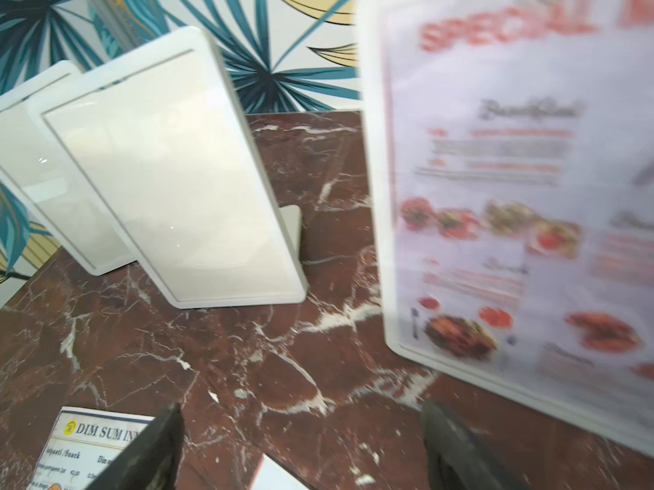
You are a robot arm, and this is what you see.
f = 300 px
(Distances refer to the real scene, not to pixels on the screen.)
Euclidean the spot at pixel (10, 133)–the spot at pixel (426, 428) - 48 centimeters
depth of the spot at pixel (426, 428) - 10 centimeters
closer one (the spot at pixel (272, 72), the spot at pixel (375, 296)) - the spot at pixel (375, 296)
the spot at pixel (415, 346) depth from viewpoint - 22 centimeters
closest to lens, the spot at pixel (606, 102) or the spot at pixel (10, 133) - the spot at pixel (606, 102)
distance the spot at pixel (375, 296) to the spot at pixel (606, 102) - 20 centimeters
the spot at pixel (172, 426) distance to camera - 8 centimeters
